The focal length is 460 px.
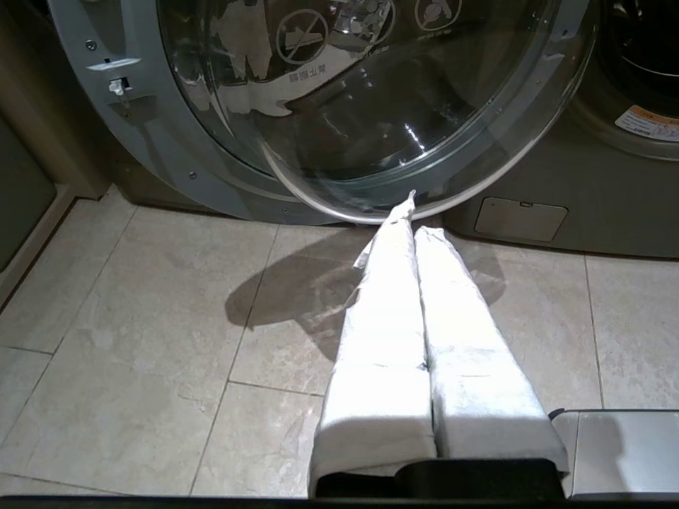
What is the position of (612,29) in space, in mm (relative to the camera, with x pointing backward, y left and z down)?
(-695, -425, -351)

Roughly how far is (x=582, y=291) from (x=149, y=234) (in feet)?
3.136

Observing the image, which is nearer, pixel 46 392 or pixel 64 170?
pixel 46 392

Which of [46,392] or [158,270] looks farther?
[158,270]

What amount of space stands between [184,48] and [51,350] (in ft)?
2.560

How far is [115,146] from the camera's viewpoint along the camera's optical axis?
0.953 meters

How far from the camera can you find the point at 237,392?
86.5 centimetres

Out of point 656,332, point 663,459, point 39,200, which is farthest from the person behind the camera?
point 39,200

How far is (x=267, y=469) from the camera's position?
0.786 meters

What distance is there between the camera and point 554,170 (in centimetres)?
80.9

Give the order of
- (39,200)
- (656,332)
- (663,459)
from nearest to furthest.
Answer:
(663,459) → (656,332) → (39,200)

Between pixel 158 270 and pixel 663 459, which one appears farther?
pixel 158 270

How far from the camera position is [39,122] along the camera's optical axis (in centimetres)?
93.2

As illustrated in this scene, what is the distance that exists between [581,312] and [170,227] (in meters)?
0.913

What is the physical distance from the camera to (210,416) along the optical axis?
2.766 feet

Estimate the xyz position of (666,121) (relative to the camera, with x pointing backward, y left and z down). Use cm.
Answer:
(-72.7, -53.7, -21.9)

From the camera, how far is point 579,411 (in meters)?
0.558

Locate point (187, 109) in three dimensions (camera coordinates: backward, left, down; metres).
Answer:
(-0.430, 0.137, -0.131)

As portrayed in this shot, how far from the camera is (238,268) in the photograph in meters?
1.018

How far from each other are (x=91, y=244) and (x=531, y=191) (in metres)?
0.945

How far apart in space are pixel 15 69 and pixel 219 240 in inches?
18.31

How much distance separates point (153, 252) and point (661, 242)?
1086 millimetres

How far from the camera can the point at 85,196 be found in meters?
1.114
